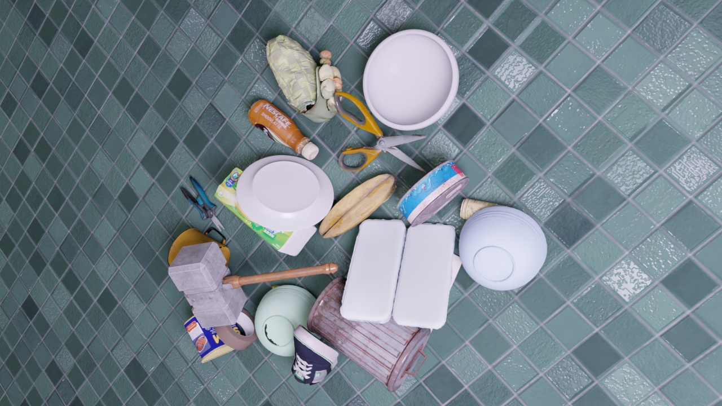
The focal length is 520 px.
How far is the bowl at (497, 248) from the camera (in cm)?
87.1
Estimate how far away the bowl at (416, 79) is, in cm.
93.9
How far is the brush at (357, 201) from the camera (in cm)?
101.1
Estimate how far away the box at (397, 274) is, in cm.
92.5
